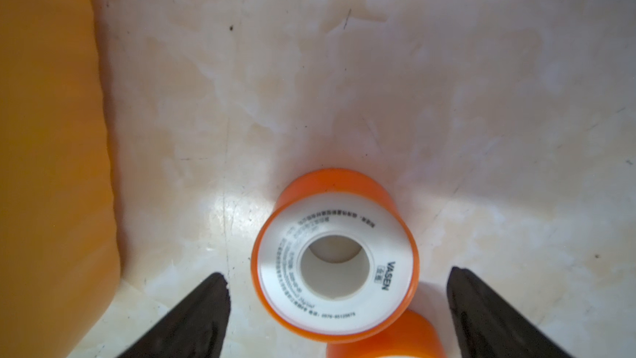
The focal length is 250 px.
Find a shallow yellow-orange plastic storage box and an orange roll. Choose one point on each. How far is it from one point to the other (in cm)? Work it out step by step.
Shallow yellow-orange plastic storage box: pixel (56, 228), depth ≈ 9.2 cm
Orange roll: pixel (334, 259), depth ≈ 13.4 cm
Gap in the image plane ≈ 10.7 cm
Depth gap = 13.4 - 9.2 = 4.2 cm
Distance = √(gap in the image plane² + depth gap²) = √(10.7² + 4.2²) = 11.5 cm
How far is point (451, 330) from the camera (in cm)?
14.7
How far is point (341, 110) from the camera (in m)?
0.12
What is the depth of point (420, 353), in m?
0.12
